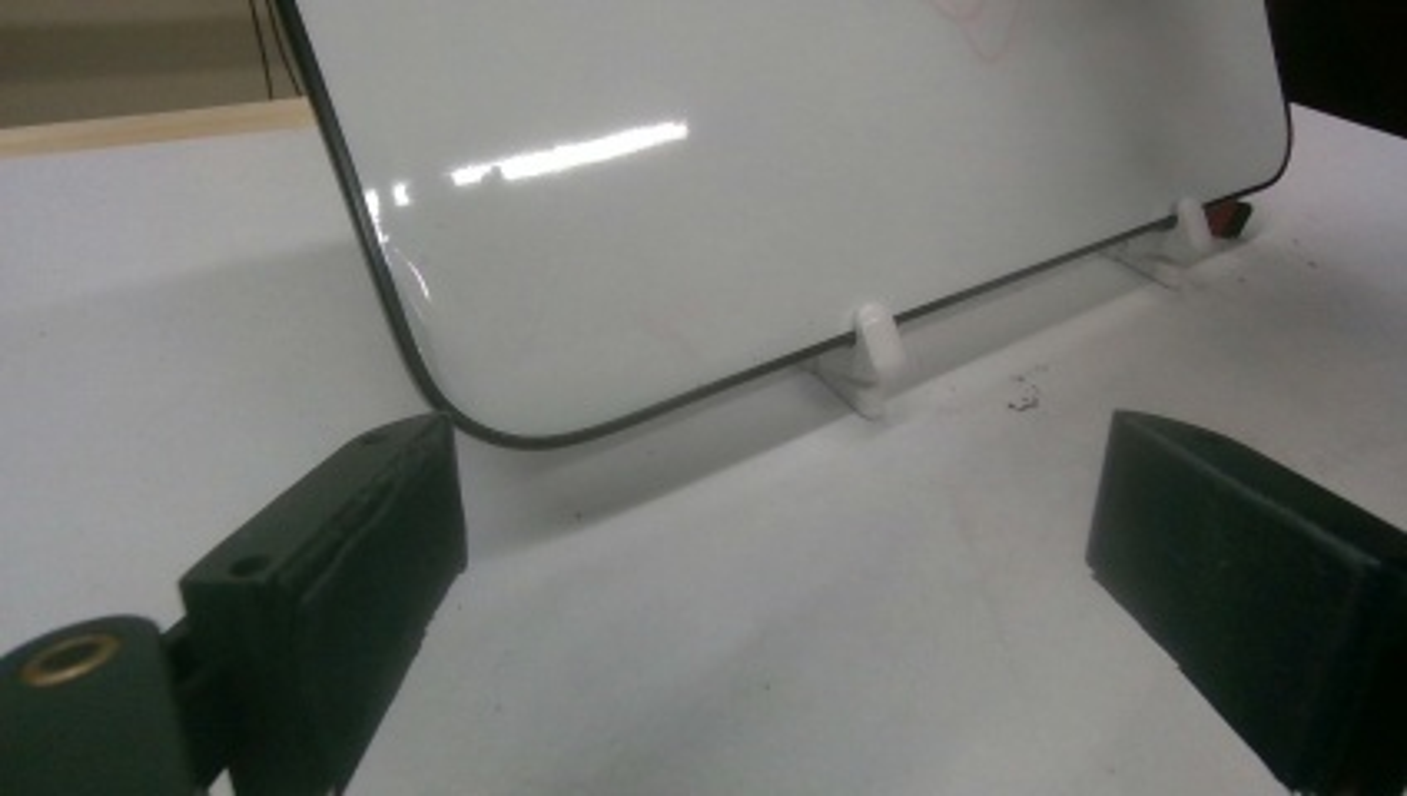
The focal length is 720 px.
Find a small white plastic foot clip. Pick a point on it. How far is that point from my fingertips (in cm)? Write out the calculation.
Where the fingertips would meet: at (765, 446), depth ≈ 11.4 cm
Small white plastic foot clip: at (857, 373), depth ≈ 21.7 cm
Ahead = object depth − fingertip depth = 21.7 − 11.4 = 10.3 cm
Right of the fingertips ≈ 3.7 cm
Down from the fingertips ≈ -1.5 cm
Straight-line distance = √(ahead² + right² + down²) = √(10.3² + 3.7² + (-1.5)²) = 11.0 cm
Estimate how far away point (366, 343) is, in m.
0.23
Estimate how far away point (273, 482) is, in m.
0.19
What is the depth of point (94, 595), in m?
0.16
